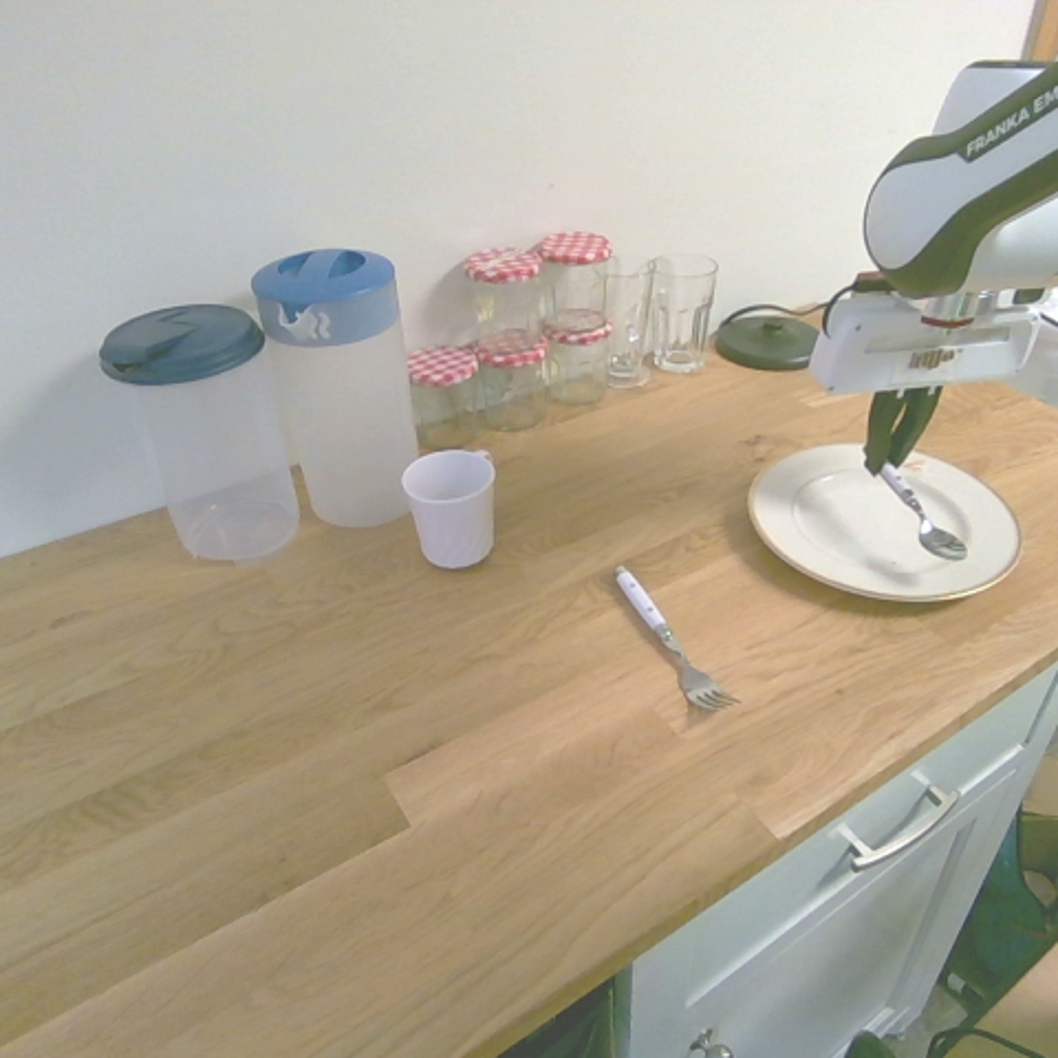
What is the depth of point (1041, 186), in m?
0.456
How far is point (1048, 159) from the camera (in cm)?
44.7
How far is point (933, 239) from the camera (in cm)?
52.1
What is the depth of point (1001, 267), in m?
0.541
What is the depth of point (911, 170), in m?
0.530
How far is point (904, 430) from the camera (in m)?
0.778
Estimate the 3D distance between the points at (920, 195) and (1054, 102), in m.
0.092
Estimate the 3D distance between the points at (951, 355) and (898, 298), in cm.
8.0
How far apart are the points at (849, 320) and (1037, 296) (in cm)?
15.6
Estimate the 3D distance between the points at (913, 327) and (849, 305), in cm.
5.9
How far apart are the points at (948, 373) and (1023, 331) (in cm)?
6.8
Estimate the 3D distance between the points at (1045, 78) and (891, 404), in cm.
33.1
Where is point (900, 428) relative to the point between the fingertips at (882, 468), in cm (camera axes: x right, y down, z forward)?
0.6, -3.4, -2.8
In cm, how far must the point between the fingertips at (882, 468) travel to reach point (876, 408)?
6.9
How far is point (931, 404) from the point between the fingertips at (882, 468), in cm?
7.7
